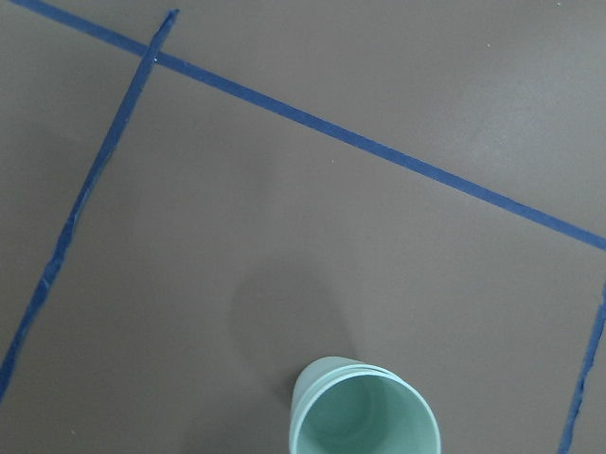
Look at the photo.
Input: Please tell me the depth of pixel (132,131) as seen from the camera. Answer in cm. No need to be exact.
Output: 32 centimeters
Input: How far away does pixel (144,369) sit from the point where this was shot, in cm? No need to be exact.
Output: 31 centimeters
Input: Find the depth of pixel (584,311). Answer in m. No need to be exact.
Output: 0.34 meters
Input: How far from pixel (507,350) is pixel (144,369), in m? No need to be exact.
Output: 0.27 meters
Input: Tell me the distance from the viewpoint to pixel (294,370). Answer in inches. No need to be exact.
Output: 12 inches
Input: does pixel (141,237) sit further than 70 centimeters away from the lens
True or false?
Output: false
